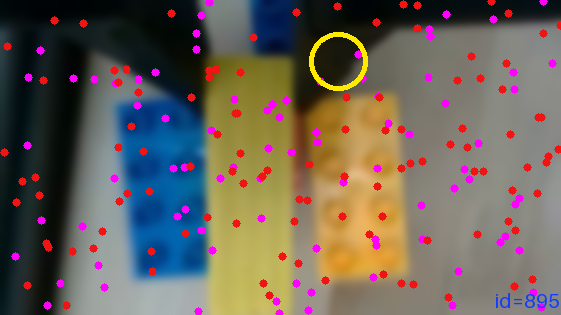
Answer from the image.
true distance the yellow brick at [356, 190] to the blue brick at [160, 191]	6.7cm
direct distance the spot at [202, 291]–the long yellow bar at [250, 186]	7.3cm
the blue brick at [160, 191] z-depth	11.9cm
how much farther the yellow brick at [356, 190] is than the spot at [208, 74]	2.6cm
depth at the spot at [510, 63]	13.2cm
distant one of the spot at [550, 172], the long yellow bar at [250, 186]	the spot at [550, 172]
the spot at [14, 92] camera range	12.2cm
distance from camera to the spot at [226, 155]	9.3cm
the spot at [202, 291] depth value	14.3cm
